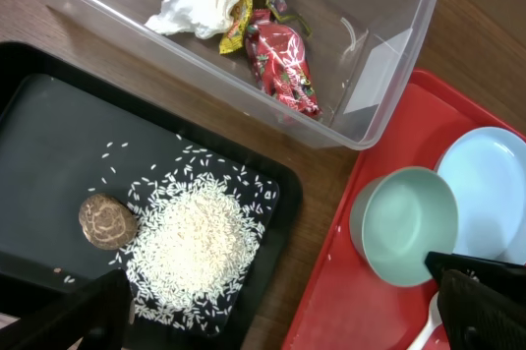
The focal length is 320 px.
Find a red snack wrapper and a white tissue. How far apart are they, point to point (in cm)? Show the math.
Red snack wrapper: at (274, 45), depth ≈ 29.8 cm
White tissue: at (192, 14), depth ≈ 28.6 cm
Offset in the image plane ≈ 7.8 cm
Depth offset = 29.8 - 28.6 = 1.2 cm
Total distance = sqrt(offset in the image plane^2 + depth offset^2) = sqrt(7.8^2 + 1.2^2) = 7.9 cm
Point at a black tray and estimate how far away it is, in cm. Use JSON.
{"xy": [38, 147], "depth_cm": 26.8}
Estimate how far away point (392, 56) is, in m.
0.293
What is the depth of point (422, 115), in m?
0.385
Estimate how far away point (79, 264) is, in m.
0.273
